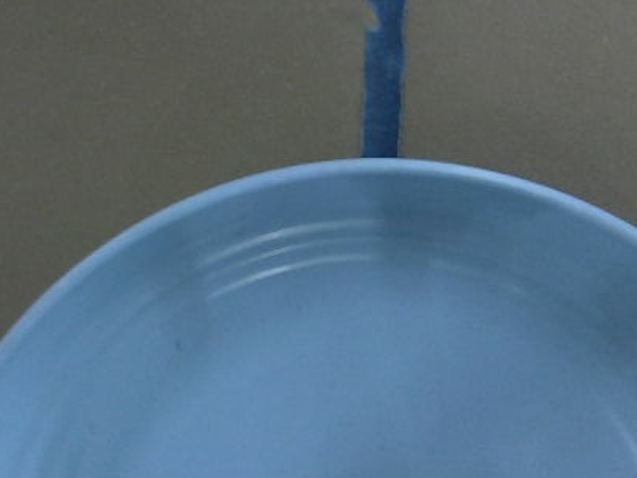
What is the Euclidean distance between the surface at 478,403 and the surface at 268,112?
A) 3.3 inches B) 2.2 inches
A)
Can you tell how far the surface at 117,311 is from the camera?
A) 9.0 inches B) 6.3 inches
B)
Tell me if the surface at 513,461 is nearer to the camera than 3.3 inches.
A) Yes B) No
B)
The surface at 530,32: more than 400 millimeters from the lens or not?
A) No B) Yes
A)
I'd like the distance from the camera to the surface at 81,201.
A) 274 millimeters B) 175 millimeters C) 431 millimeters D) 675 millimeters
B)
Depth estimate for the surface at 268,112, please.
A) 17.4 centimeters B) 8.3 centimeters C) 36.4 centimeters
A)
